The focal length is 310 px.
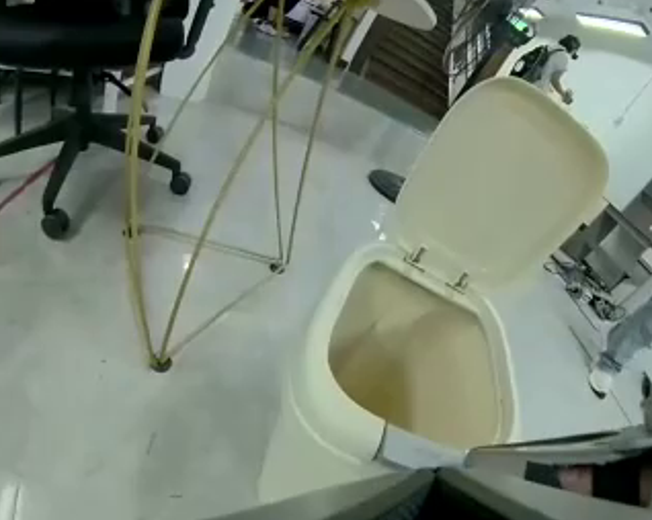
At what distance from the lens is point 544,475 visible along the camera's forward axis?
0.301 ft

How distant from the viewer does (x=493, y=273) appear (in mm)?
345

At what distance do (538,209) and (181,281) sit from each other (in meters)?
0.738

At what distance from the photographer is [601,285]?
1.911 metres

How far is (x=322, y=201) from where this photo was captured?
130.6cm

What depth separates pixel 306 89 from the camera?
1.773 meters

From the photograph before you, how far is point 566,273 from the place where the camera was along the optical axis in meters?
2.021

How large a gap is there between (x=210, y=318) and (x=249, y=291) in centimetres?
12.8

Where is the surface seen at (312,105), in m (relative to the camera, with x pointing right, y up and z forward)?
(-0.112, 0.896, 1.821)

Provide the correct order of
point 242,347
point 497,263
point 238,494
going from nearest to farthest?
point 497,263 < point 238,494 < point 242,347

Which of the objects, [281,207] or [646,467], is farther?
[281,207]

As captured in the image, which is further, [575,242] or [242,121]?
[575,242]

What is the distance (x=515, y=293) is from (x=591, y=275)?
1.568 meters

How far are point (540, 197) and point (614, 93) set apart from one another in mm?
4192

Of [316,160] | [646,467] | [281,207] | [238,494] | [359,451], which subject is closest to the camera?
[646,467]

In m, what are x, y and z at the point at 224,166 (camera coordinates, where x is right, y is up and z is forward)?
(-0.393, 0.355, 1.240)

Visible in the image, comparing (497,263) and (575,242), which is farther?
(575,242)

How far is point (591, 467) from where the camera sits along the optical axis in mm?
75

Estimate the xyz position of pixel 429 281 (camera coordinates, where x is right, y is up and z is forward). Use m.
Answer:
(0.124, -0.024, 0.362)

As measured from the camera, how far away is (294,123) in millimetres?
1882

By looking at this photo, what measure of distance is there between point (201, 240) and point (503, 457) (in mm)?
483

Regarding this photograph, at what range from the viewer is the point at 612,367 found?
3.185ft

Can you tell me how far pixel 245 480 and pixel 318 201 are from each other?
3.392 feet
